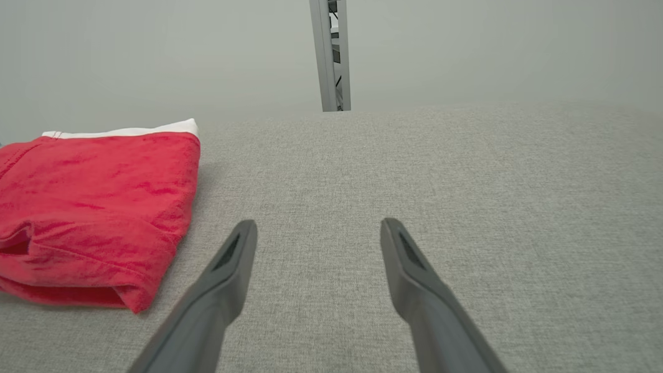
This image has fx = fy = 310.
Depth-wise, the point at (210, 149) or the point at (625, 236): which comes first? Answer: the point at (625, 236)
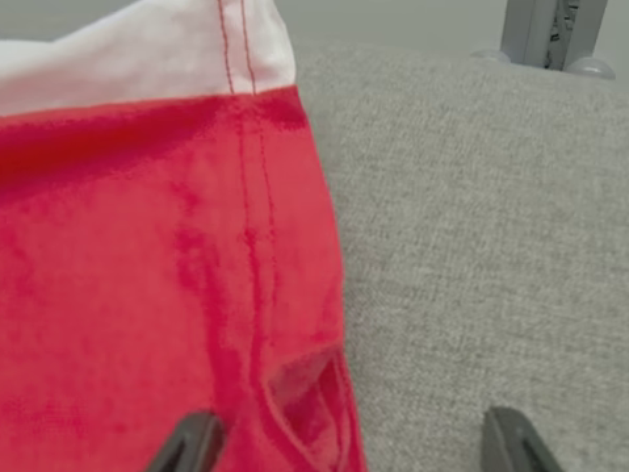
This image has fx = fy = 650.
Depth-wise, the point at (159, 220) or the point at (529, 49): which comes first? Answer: the point at (159, 220)
